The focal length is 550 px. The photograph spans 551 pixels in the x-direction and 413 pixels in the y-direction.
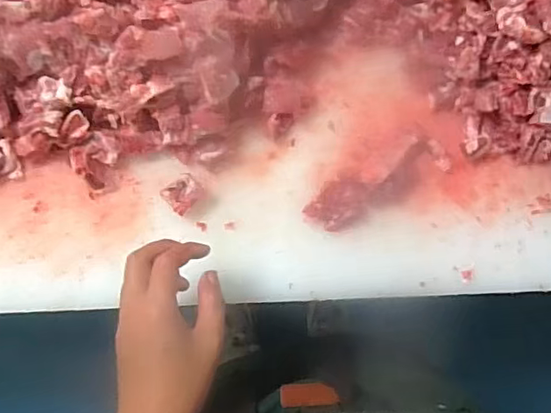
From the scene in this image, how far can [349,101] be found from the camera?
1.951ft

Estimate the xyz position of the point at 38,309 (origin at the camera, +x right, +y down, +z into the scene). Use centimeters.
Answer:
(-22.2, 9.7, 52.2)

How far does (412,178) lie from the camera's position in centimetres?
58.1

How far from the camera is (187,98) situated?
52.9cm

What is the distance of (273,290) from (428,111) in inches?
10.00

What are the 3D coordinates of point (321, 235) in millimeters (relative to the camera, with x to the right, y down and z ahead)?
(47, 30, 570)

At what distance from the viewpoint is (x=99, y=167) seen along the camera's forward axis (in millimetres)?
530

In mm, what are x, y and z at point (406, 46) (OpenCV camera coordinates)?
(139, -169, 584)

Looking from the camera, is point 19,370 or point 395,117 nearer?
point 395,117

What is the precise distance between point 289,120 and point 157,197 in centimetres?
15.5

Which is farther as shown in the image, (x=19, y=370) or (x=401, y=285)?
(x=19, y=370)

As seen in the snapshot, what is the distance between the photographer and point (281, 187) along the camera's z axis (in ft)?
1.87

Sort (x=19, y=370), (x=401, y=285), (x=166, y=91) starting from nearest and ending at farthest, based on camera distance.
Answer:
(x=166, y=91), (x=401, y=285), (x=19, y=370)

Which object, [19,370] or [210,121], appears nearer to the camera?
[210,121]

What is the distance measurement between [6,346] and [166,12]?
145.4cm

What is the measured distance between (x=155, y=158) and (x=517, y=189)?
391 millimetres

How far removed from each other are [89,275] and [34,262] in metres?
0.05

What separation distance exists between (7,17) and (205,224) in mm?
252

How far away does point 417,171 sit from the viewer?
0.58 metres

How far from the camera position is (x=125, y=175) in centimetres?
54.4

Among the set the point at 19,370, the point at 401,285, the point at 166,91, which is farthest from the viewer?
the point at 19,370

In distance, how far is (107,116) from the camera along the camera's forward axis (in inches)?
20.69

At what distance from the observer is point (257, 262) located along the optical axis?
56.1 centimetres
